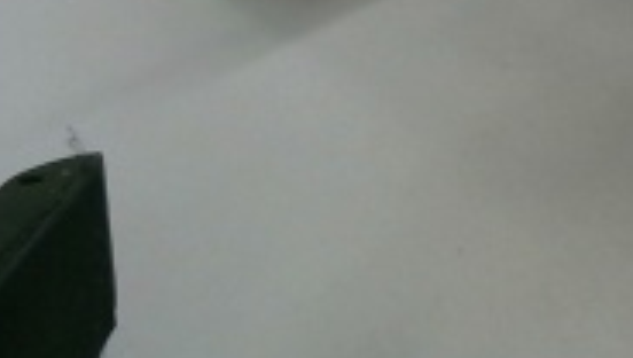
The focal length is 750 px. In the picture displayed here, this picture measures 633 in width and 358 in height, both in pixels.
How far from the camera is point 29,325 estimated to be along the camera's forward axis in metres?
0.076

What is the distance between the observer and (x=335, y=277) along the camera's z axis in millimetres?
200

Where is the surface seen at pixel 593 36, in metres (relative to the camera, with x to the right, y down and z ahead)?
(0.113, -0.058, 0.300)

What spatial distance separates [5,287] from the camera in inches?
2.81

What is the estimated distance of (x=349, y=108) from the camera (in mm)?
246

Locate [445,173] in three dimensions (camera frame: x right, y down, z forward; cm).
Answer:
(4.0, -0.2, 23.2)

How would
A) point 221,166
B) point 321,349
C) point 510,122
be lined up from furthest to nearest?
point 510,122 > point 221,166 > point 321,349

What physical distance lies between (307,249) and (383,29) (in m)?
0.110

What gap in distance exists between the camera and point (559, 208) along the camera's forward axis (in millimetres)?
229

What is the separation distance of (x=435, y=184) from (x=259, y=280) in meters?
0.065

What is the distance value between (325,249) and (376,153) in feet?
0.141

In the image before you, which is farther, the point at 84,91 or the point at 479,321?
the point at 84,91

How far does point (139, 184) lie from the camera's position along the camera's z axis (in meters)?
0.211

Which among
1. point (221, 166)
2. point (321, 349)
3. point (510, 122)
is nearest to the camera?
point (321, 349)

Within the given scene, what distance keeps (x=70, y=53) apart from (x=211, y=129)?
0.185 ft

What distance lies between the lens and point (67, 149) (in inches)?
8.51

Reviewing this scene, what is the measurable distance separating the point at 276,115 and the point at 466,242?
0.236 feet

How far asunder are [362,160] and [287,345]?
70 millimetres

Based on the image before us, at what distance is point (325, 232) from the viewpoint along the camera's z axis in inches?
8.24

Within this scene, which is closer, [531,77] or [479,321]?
[479,321]

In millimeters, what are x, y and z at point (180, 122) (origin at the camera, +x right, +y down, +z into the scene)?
(-42, -18, 230)

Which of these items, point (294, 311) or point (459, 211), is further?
point (459, 211)

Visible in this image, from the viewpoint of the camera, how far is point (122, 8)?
0.264 metres
